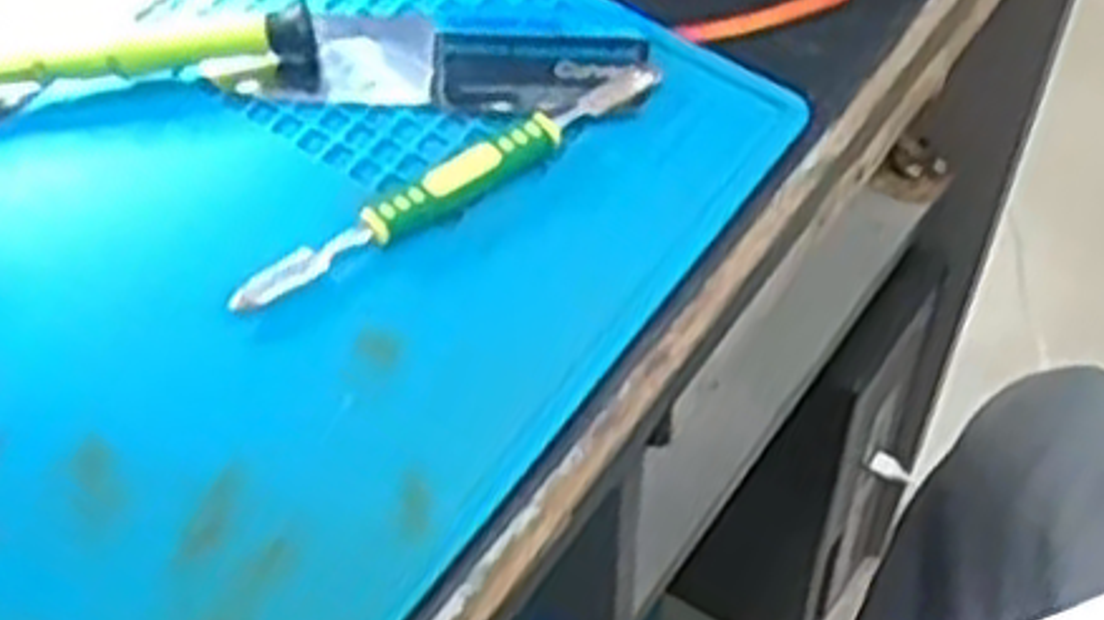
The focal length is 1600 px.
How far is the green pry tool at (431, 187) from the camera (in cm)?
38.1
